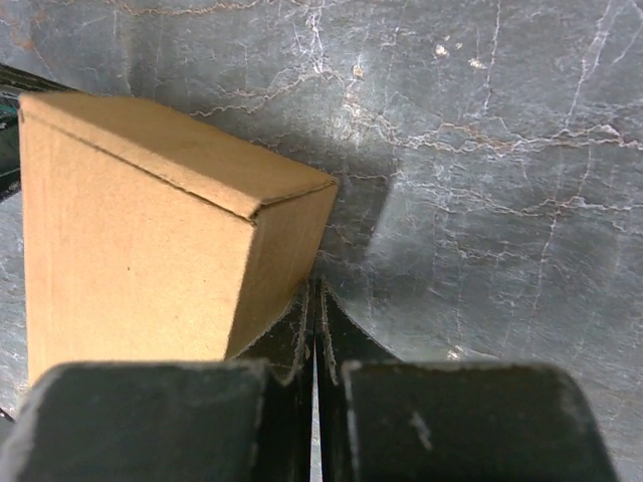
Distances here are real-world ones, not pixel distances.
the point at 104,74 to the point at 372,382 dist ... 18.5 cm
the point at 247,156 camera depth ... 12.9 cm
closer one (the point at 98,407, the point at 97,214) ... the point at 98,407
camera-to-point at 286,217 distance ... 10.9 cm
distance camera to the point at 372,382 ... 4.0 cm
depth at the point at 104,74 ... 16.9 cm
